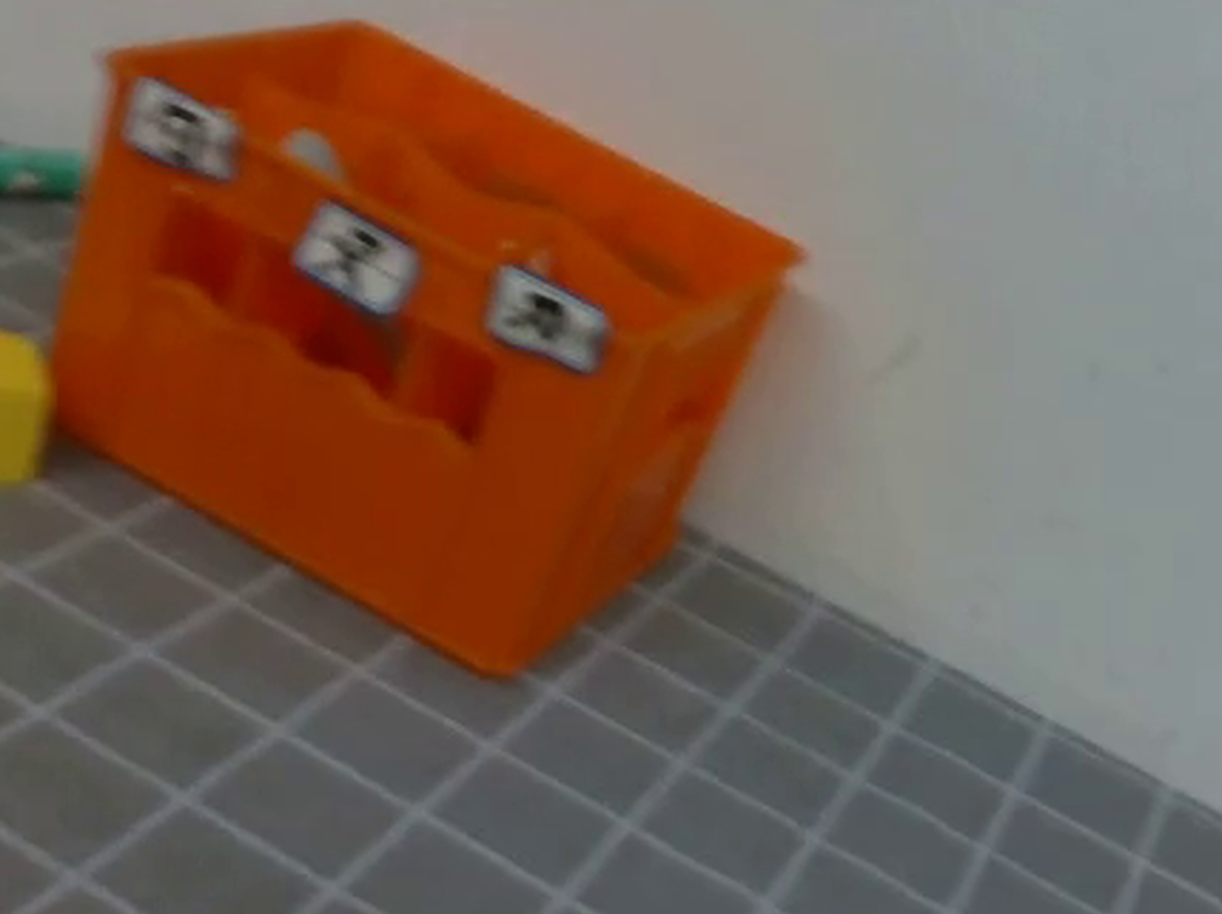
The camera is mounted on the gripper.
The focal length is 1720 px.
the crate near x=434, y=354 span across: 21.9 cm
